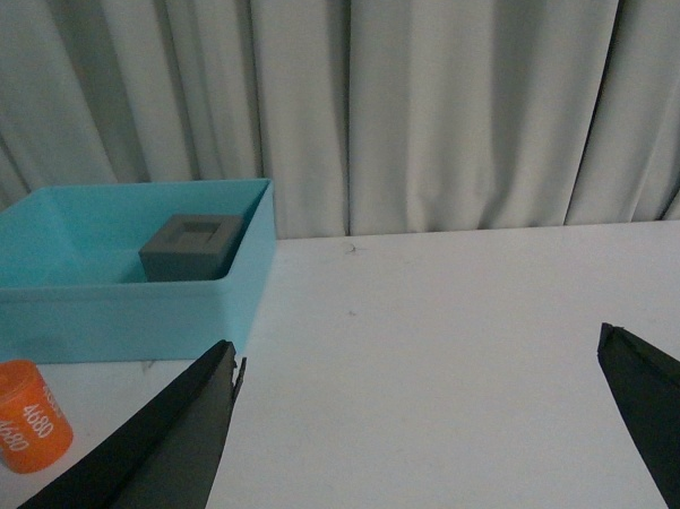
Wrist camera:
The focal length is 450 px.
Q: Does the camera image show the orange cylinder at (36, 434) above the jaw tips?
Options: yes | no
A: no
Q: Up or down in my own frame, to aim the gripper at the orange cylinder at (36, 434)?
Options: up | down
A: down
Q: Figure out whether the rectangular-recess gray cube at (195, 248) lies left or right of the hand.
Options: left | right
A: left
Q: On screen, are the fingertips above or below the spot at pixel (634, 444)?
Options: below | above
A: above
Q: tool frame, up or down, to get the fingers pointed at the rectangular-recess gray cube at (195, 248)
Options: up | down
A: down
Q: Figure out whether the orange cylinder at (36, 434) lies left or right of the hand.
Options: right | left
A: left
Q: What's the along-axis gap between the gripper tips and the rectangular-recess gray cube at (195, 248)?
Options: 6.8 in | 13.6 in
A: 13.6 in
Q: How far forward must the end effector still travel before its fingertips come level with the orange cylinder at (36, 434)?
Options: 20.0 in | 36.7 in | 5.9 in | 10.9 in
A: 5.9 in
